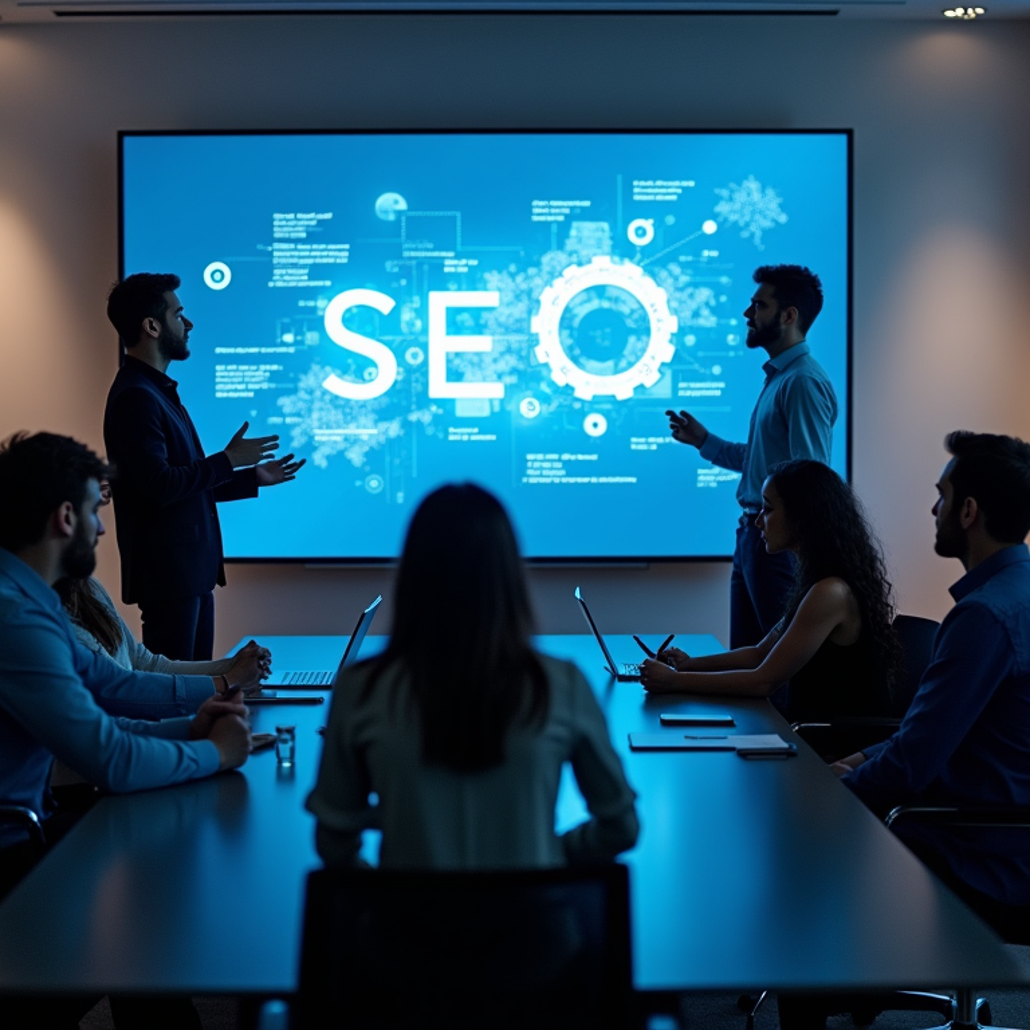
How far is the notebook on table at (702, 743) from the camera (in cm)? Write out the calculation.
Edges: (629, 744), (795, 745)
Actual size ≈ 35.3 cm
Size in the image = √((795 − 629)² + (745 − 744)²) = 166 px
Focal length ≈ 1380 px
Depth = focal length × actual size / size in the image = 1380 × 35.3 / 166 = 293.5 cm
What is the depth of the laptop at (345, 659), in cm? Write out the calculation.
Edges: (263, 688), (382, 600)
Actual size ≈ 39.5 cm
Size in the image = √((382 − 263)² + (688 − 600)²) = 148 px
Depth = focal length × actual size / size in the image = 1380 × 39.5 / 148 = 368.3 cm
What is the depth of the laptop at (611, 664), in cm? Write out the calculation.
Edges: (574, 593), (639, 678)
Actual size ≈ 29.3 cm
Size in the image = √((639 − 574)² + (678 − 593)²) = 107 px
Depth = focal length × actual size / size in the image = 1380 × 29.3 / 107 = 377.9 cm
